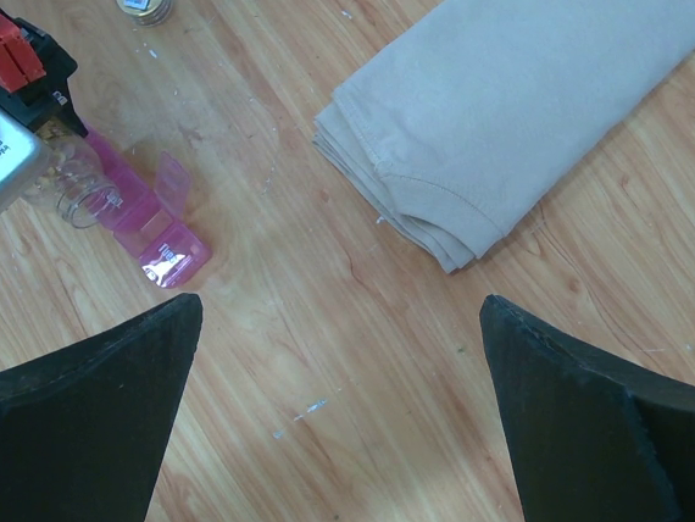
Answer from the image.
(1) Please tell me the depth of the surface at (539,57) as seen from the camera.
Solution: 31.5 centimetres from the camera.
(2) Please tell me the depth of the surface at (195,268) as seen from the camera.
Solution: 32.8 centimetres from the camera.
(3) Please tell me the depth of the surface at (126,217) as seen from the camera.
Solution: 32.6 centimetres from the camera.
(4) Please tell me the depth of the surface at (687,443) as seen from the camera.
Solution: 5.7 centimetres from the camera.
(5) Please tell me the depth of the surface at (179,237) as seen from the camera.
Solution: 32.1 centimetres from the camera.
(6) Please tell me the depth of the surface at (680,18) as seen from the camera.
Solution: 31.7 centimetres from the camera.
